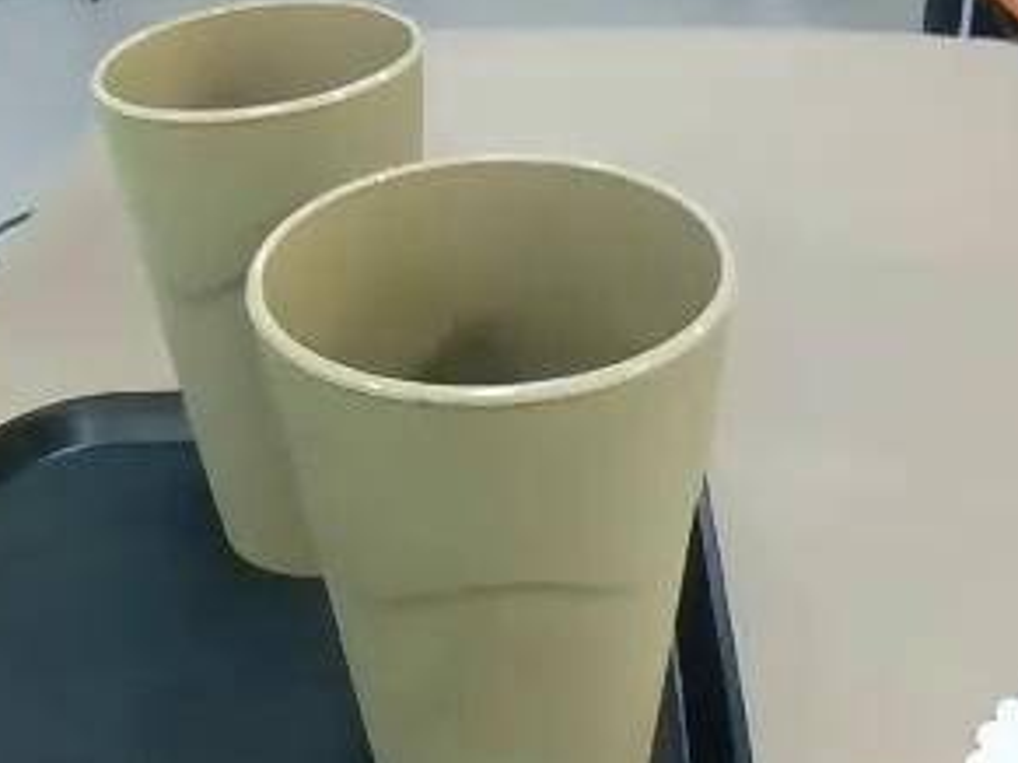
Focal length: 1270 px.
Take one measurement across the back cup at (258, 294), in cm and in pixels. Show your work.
Real size ≈ 16.7 cm
Edge pixels: (258, 5), (258, 565)
Apparent size = 565 - 5 = 560 px
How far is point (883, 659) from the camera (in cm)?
35.9
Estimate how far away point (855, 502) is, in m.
0.414
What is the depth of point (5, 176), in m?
2.563
